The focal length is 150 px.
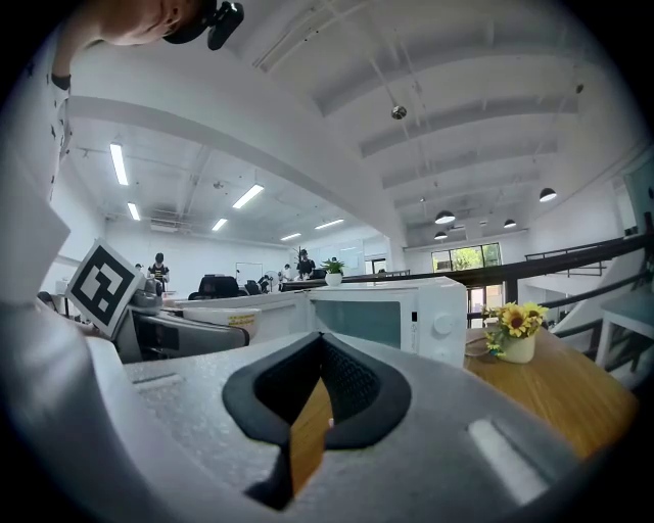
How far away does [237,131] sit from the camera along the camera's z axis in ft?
3.192

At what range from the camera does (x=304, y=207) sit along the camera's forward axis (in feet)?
16.658

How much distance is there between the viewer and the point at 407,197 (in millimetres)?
4625

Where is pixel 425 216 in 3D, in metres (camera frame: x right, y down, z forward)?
(3.868, -1.724, 5.311)

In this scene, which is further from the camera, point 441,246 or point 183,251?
point 441,246

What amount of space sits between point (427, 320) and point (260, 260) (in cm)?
643.5

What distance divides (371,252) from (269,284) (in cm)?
367.9

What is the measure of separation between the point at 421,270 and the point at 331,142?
5.395 metres

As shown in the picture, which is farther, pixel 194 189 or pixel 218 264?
pixel 218 264

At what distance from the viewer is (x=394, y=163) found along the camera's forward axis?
132.37 inches

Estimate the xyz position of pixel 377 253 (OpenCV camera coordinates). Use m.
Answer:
(1.785, -0.220, 5.235)

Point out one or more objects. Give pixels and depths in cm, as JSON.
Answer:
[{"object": "microwave", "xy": [409, 317], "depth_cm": 32.2}]

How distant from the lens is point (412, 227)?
5.812 m

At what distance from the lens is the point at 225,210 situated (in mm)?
4566

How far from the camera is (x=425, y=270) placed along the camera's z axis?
537.6cm

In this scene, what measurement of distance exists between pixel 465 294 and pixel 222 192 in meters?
4.999

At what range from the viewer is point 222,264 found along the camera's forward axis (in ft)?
16.982

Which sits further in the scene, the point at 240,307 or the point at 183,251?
the point at 183,251
